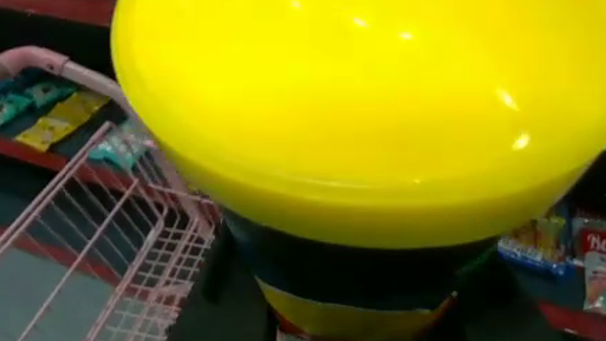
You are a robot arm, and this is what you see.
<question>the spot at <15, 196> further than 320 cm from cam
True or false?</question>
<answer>False.</answer>
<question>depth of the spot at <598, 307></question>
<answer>73 cm.</answer>
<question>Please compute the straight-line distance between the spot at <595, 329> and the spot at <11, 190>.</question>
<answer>181 cm.</answer>
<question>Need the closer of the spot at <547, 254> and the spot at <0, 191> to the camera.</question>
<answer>The spot at <547, 254>.</answer>
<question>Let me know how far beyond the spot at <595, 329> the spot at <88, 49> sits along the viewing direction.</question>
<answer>48 cm.</answer>
